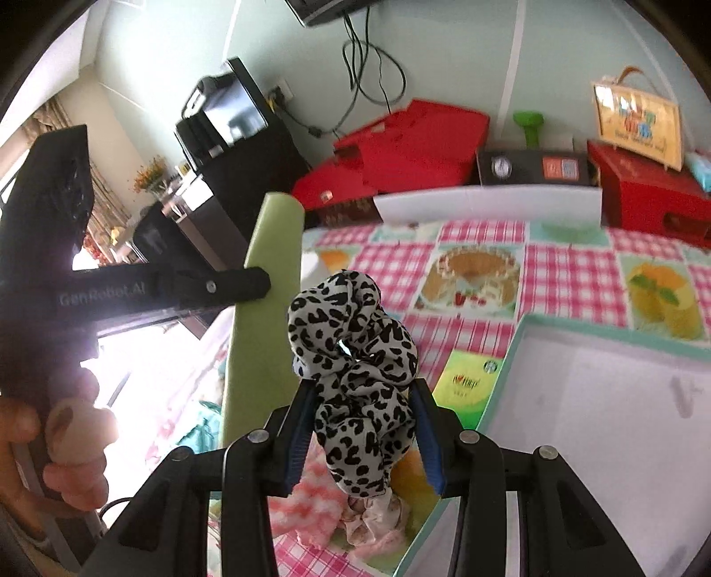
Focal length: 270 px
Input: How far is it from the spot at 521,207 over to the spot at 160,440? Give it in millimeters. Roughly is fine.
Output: 660
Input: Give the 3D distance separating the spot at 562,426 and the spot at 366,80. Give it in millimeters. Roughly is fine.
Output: 795
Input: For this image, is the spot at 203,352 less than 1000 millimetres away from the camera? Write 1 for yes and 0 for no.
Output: 1
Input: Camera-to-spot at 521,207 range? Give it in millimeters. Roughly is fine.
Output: 329
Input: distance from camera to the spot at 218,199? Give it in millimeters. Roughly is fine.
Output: 582
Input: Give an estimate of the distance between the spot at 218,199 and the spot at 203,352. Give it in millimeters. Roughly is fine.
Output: 399
